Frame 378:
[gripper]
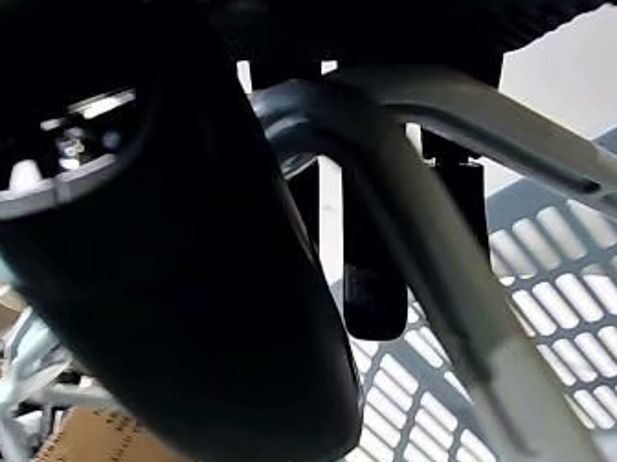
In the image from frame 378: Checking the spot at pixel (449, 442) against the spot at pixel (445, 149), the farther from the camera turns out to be the spot at pixel (449, 442).
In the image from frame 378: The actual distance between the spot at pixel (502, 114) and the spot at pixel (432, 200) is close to 0.9 inches.
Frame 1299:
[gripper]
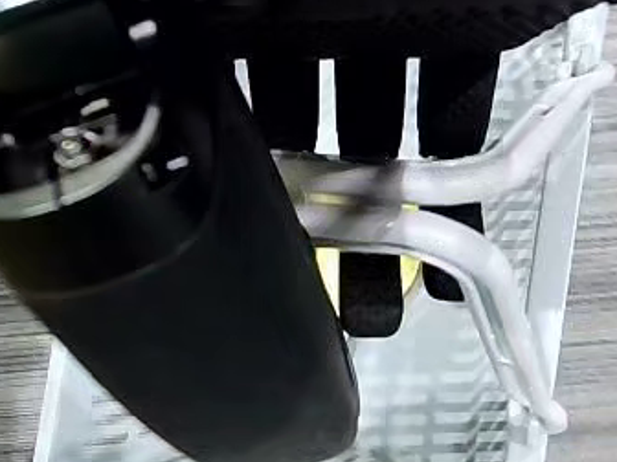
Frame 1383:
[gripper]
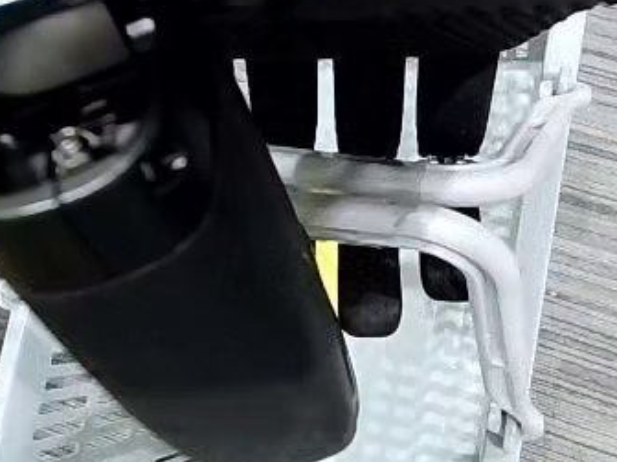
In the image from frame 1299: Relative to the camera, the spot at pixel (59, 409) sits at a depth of 12.3 inches.
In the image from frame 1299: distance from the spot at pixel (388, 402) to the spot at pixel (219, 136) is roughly 18.6 inches
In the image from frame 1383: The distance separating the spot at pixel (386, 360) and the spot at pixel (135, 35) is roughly 17.1 inches.
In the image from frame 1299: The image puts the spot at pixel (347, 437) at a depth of 4.4 inches.
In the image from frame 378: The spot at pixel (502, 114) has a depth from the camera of 3.6 inches.
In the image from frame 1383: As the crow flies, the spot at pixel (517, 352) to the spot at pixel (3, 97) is 4.7 inches.
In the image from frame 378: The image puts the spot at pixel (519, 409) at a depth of 3.0 inches.
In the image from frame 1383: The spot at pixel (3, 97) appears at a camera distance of 2.5 inches.
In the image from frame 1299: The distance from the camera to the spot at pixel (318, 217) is 3.8 inches.
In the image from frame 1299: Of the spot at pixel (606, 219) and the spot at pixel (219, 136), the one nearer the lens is the spot at pixel (219, 136).
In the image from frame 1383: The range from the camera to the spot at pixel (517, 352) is 5.2 inches.
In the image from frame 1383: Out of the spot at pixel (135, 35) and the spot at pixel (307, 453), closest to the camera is the spot at pixel (135, 35).
